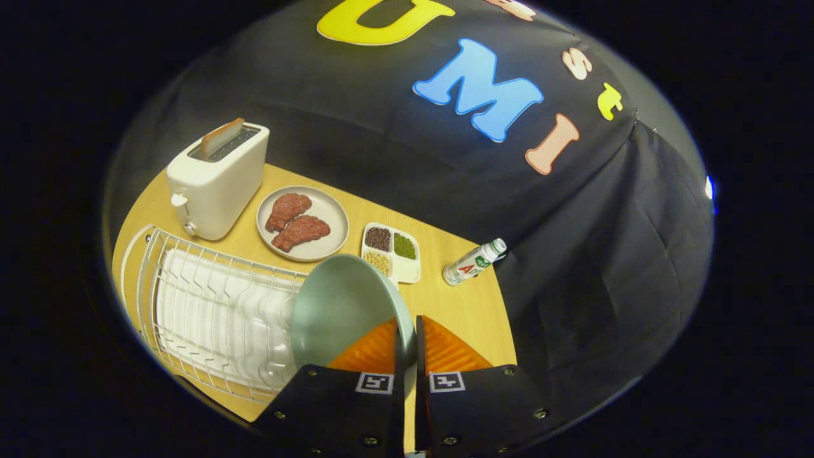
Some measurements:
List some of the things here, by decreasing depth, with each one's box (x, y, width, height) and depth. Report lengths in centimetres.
1. yellow letter: [526, 113, 53, 62]; 61.1 cm
2. white divided tray: [361, 222, 60, 63]; 48.1 cm
3. white bottle: [443, 238, 63, 48]; 47.5 cm
4. white plate: [256, 186, 93, 75]; 46.3 cm
5. brown meat piece: [265, 193, 47, 39]; 39.3 cm
6. brown meat piece: [272, 215, 59, 38]; 38.6 cm

